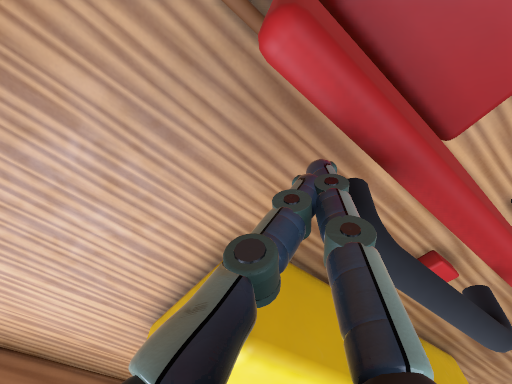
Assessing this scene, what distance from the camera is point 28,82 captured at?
289 millimetres

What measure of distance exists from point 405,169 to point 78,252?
51.4 cm

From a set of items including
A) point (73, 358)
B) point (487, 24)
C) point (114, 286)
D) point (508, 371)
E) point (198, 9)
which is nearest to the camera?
point (487, 24)

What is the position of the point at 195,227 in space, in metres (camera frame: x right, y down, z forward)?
(-0.097, 0.057, 0.413)

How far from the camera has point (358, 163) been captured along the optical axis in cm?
34.8

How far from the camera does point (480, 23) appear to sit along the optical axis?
20.0cm

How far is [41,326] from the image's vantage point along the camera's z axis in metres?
0.579

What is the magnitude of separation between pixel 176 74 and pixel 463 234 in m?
0.289

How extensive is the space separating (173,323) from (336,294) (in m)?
0.032

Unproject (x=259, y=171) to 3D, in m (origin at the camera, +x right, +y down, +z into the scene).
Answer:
(0.005, -0.028, 0.355)

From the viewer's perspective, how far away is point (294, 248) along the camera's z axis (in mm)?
66

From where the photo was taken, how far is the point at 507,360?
0.684 metres

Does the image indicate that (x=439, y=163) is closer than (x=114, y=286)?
Yes

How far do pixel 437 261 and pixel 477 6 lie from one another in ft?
1.202

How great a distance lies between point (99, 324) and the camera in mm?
575

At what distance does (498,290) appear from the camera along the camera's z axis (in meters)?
0.510

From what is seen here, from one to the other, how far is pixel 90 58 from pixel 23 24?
6.4 centimetres

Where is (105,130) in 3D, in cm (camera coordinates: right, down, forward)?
(-18.7, -7.6, 32.1)

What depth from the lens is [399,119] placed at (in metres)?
0.086

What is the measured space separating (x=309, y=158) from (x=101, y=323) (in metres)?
0.580

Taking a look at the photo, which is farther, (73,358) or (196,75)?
(73,358)

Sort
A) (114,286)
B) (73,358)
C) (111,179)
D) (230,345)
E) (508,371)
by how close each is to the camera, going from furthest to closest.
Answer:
1. (508,371)
2. (73,358)
3. (114,286)
4. (111,179)
5. (230,345)

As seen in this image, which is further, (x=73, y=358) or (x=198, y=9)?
(x=73, y=358)
